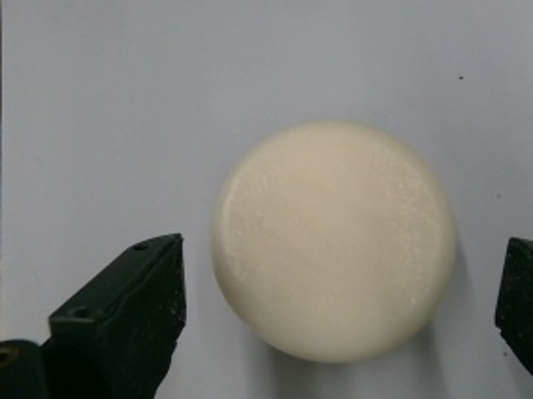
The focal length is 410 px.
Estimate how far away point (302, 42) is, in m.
0.16
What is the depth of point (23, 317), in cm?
13.5
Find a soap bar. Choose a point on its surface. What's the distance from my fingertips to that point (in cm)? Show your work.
Where the fingertips would meet: at (333, 249), depth ~ 11.2 cm
Soap bar: at (336, 241), depth ~ 10.0 cm
Forward = object depth - fingertip depth = 10.0 - 11.2 = -1.2 cm
Right of the fingertips ~ 0.0 cm
Down from the fingertips ~ -0.3 cm
Total distance = sqrt(forward**2 + right**2 + down**2) = sqrt((-1.2)**2 + 0.0**2 + (-0.3)**2) = 1.2 cm
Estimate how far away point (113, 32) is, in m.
0.16
